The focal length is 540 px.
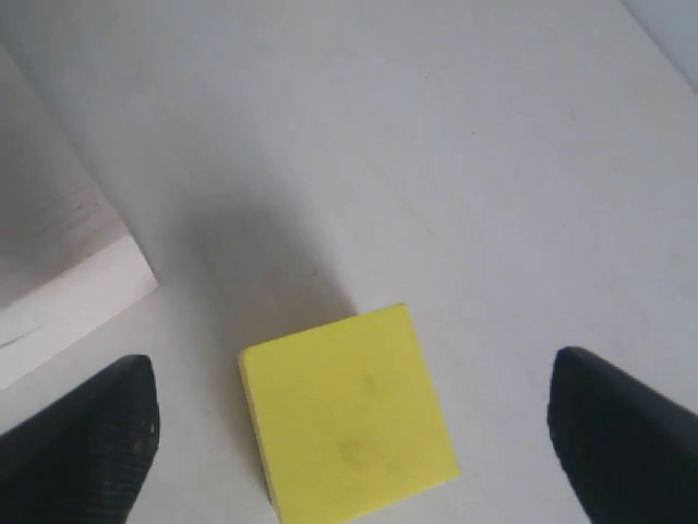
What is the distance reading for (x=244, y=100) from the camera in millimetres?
270

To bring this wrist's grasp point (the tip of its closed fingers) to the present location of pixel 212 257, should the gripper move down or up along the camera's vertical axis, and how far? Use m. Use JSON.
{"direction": "up", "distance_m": 0.026}

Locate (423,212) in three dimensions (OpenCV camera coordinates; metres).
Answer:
(0.039, -0.014, 0.273)

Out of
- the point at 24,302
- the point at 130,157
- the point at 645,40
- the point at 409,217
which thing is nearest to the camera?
the point at 24,302

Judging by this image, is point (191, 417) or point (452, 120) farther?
point (452, 120)

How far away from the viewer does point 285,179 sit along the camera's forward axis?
0.26m

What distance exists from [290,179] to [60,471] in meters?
0.19

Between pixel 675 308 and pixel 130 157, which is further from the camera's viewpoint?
pixel 675 308

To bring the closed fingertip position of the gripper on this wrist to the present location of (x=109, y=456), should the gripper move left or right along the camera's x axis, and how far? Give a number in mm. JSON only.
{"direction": "left", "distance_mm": 45}

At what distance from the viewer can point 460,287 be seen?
0.27 meters

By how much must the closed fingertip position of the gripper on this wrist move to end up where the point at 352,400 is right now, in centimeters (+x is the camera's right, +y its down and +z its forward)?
(0.0, 1.9, 5.9)

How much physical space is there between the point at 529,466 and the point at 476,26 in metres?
0.24

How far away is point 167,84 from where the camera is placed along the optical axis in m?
0.26

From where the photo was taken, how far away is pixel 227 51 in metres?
0.28

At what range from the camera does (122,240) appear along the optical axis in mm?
163

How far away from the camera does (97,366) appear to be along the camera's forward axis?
221mm

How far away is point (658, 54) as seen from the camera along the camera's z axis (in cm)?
34.0

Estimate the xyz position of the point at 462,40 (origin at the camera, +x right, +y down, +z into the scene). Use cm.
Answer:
(6.7, -11.4, 31.0)

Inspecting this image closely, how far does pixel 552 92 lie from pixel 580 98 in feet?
0.06

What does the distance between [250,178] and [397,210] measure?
0.07 meters

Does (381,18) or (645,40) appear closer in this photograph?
(381,18)

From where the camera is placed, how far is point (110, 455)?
9.9 centimetres

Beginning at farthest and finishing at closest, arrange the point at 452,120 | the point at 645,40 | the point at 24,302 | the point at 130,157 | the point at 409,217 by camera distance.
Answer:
the point at 645,40
the point at 452,120
the point at 409,217
the point at 130,157
the point at 24,302

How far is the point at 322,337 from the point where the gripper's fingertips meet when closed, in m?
0.06

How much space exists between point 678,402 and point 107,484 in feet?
0.90

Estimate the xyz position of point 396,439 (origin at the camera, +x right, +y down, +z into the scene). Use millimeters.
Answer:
(16, 66, 178)

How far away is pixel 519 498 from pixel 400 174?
6.32 inches
